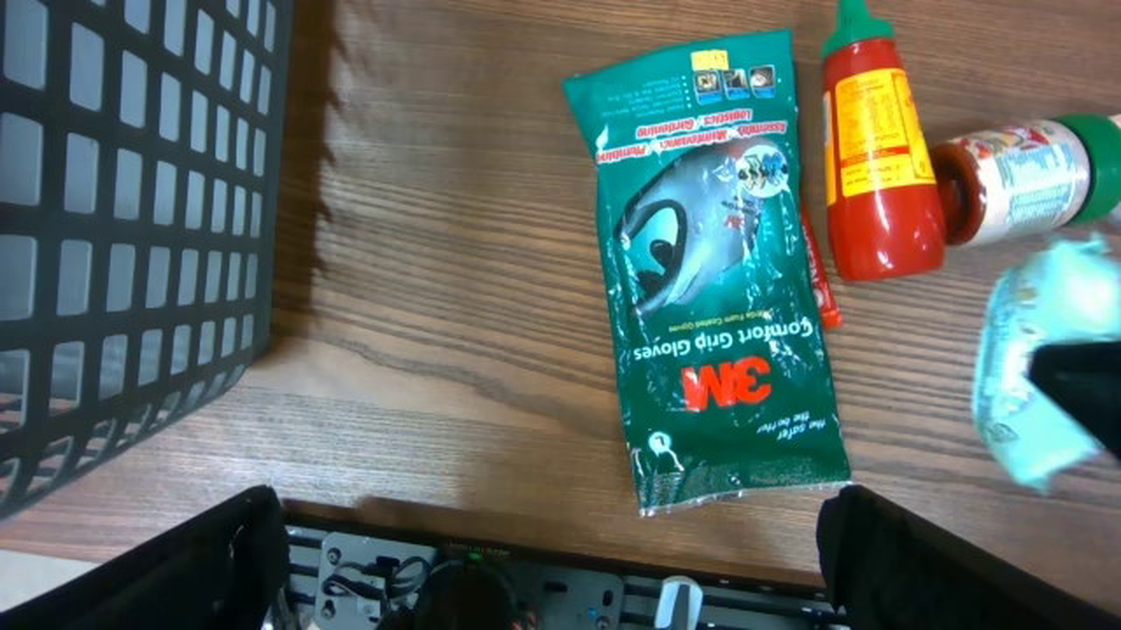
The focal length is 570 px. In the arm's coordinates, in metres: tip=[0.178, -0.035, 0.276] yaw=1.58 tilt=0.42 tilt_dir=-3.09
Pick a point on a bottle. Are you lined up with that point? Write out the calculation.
Bottle: pixel (881, 191)
Where the gripper would land: (567, 348)
Error right in the picture ≈ 0.178 m
Error up in the picture ≈ 0.096 m
Picture right, in the arm's axes = (cos(yaw), sin(yaw)) = (cos(1.58), sin(1.58)) = (-0.009, 1.000)
Picture up, in the arm's axes = (-sin(yaw), cos(yaw)) = (-1.000, -0.009)
Move = error right × picture right + error up × picture up = 0.178 × (-0.009, 1.000) + 0.096 × (-1.000, -0.009) = (-0.098, 0.177) m
New position = tip + move = (0.178, -0.035) + (-0.098, 0.177) = (0.080, 0.142) m
Length of the move = √((-0.098)² + 0.177²) = 0.202 m
Lined up (within 0.02 m)? 0.202 ≥ 0.02, so no
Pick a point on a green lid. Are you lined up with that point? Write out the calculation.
Green lid: pixel (862, 27)
Where the gripper would land: (567, 348)
Error right in the picture ≈ 0.174 m
Error up in the picture ≈ 0.196 m
Picture right, in the arm's axes = (cos(yaw), sin(yaw)) = (cos(1.58), sin(1.58)) = (-0.009, 1.000)
Picture up, in the arm's axes = (-sin(yaw), cos(yaw)) = (-1.000, -0.009)
Move = error right × picture right + error up × picture up = 0.174 × (-0.009, 1.000) + 0.196 × (-1.000, -0.009) = (-0.198, 0.172) m
New position = tip + move = (0.178, -0.035) + (-0.198, 0.172) = (-0.020, 0.137) m
Length of the move = √((-0.198)² + 0.172²) = 0.262 m
Lined up (within 0.02 m)? 0.262 ≥ 0.02, so no
